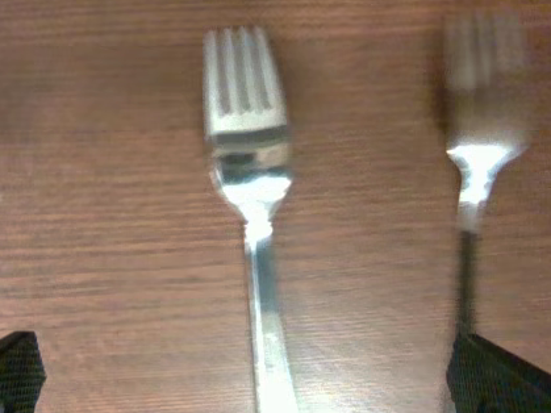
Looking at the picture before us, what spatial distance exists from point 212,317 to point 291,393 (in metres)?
0.045

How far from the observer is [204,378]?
6.55 inches

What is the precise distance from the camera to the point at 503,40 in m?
0.168

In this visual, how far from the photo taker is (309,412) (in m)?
0.175

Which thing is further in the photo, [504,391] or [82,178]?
[82,178]

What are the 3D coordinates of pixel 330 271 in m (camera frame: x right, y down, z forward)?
(0.021, 0.025, 0.170)

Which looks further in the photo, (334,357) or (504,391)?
(334,357)

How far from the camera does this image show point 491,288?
0.594 feet

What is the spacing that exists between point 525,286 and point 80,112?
188mm

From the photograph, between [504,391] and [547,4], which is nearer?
[504,391]

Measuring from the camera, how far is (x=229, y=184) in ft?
0.474

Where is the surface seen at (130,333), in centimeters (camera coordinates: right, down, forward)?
(-5.6, 4.9, 16.0)

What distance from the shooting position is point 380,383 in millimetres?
178

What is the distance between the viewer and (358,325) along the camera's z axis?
174 millimetres

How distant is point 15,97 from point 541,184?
0.205 meters

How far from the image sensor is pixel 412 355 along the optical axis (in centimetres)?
17.9

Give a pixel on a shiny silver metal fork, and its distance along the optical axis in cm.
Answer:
(247, 133), 14.4 cm

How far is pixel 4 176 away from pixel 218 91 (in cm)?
8.4
